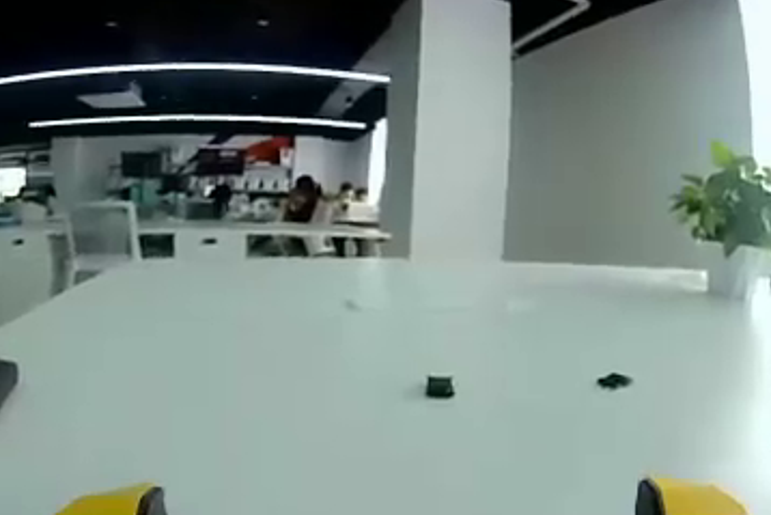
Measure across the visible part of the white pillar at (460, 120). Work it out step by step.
Real size ~ 84.8 cm
Endpoints: (388, 120), (509, 120)
Size in pixels = 509 - 388 = 121 px
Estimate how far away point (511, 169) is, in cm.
403.6
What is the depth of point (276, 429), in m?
0.243
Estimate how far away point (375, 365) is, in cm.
36.1
